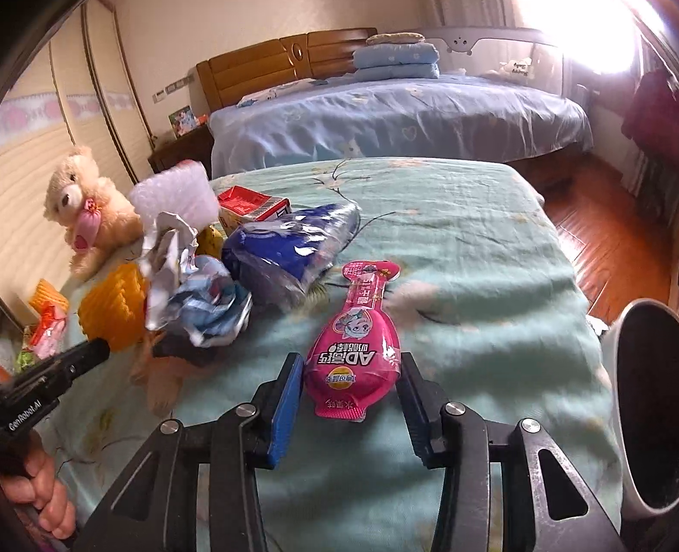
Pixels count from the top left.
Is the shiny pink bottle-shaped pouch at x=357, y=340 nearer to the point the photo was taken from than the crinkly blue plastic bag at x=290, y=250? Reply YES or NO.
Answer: YES
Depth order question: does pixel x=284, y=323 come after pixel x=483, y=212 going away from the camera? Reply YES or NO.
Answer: NO
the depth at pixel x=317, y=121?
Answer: 44.4 cm.
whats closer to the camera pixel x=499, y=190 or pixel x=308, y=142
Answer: Should be pixel x=499, y=190.
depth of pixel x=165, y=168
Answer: 165.3 cm, roughly.
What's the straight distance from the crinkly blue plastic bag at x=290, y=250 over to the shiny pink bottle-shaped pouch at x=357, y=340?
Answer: About 6.4 cm apart.
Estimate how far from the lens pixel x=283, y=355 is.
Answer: Maybe 14.7 cm.
